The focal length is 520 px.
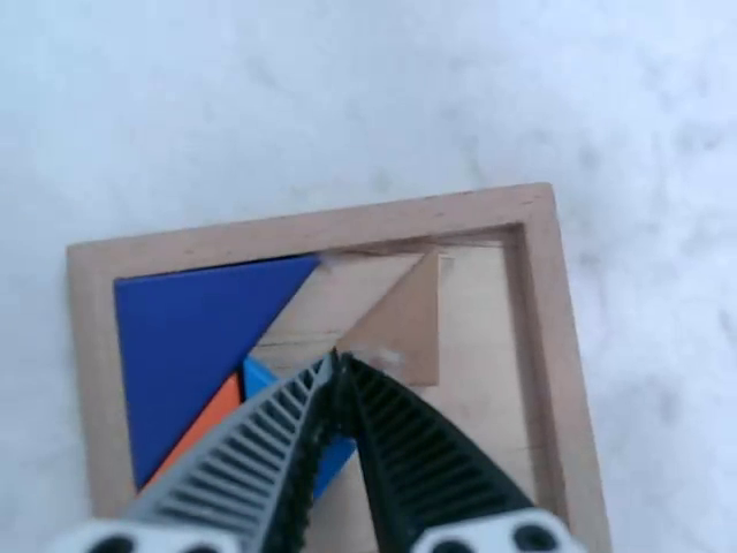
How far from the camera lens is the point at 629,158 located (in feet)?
0.42

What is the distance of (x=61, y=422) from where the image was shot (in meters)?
0.12

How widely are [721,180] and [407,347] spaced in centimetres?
8.9

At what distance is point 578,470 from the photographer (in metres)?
0.12

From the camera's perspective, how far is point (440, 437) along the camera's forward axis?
9.8 centimetres

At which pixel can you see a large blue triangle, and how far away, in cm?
[195,335], 11.1 cm

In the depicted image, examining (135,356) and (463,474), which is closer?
(463,474)

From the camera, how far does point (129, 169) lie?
120 mm

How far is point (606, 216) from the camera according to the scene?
12.8 cm

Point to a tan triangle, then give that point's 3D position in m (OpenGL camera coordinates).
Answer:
(403, 328), at (0.011, -0.014, -0.122)

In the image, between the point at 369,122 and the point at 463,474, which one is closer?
the point at 463,474

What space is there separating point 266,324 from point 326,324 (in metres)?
0.01

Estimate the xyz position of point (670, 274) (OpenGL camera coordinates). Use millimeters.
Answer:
(77, -1, -130)

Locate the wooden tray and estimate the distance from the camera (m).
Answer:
(311, 224), 0.117 m

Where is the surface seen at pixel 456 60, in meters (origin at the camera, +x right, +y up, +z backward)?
(0.024, 0.050, -0.126)

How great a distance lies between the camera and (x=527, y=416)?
125 mm

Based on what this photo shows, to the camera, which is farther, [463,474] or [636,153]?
[636,153]

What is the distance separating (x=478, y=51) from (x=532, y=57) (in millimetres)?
13

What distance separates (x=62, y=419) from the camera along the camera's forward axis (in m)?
0.12
